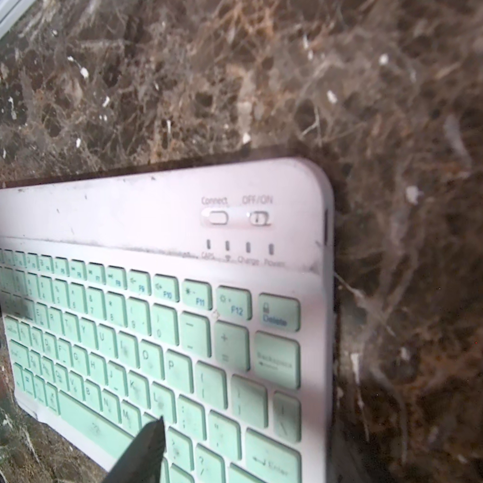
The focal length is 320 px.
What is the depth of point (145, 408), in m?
0.14
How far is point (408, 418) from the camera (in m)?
0.08
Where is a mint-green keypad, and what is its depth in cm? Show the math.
Position in the image: (195, 324)
Edges: (194, 314), (196, 355)
Span in pixels = √((196 − 194)² + (355 − 314)²) = 41 px
Real span ≈ 1.4 cm
Distance = focal length × real span ÷ span in pixels = 320 × 1.4 ÷ 41 = 10.9 cm
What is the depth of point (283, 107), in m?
0.09
